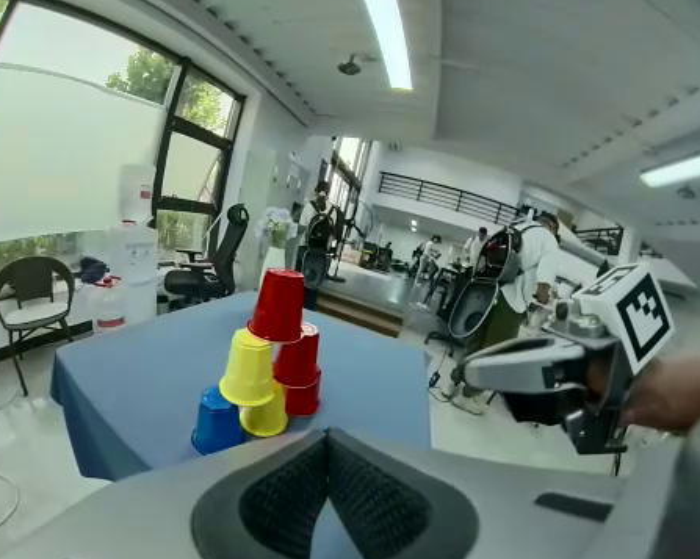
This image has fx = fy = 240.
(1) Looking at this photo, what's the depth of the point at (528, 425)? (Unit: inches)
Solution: 65.7 in.
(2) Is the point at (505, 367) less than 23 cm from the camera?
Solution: Yes.
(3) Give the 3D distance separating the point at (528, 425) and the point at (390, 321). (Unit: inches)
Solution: 81.4 in.
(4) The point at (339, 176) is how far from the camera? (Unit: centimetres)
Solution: 539.7 cm.
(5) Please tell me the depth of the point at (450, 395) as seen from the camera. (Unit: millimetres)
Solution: 1909 mm.
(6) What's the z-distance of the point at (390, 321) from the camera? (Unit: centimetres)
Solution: 327.3 cm.
